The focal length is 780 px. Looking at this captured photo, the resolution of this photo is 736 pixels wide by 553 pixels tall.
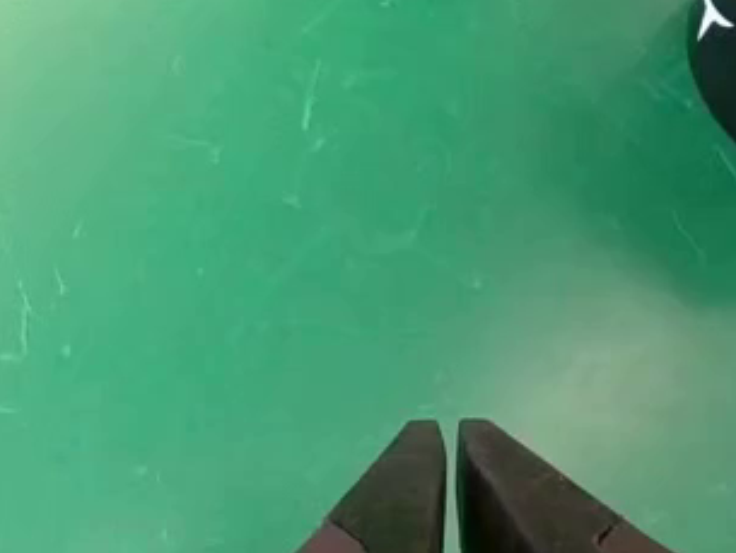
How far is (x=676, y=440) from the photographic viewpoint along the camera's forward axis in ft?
0.775

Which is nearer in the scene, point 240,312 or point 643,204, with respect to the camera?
point 240,312

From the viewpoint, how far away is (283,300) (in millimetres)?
242

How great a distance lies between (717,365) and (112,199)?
0.199 metres

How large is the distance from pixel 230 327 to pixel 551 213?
0.111 m

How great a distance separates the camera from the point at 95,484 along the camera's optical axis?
218 mm

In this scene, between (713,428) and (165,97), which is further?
(165,97)

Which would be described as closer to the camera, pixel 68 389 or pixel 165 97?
pixel 68 389

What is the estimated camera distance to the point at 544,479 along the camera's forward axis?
0.272 feet

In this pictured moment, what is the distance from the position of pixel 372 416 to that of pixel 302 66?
0.401ft

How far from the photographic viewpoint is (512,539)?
7.3 cm

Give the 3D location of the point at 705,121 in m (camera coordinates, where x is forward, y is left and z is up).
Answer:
(0.278, -0.120, 0.055)

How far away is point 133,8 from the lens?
0.274 metres

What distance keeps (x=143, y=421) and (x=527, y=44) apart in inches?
7.22

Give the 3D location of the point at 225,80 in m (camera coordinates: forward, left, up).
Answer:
(0.267, 0.048, 0.065)

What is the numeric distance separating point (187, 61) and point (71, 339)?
10.1cm

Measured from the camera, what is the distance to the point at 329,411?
0.757 ft

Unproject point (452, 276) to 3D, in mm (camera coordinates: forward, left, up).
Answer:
(249, -27, 0)

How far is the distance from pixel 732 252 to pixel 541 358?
79 mm

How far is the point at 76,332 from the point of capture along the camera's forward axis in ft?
0.765

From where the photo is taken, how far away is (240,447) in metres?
0.225
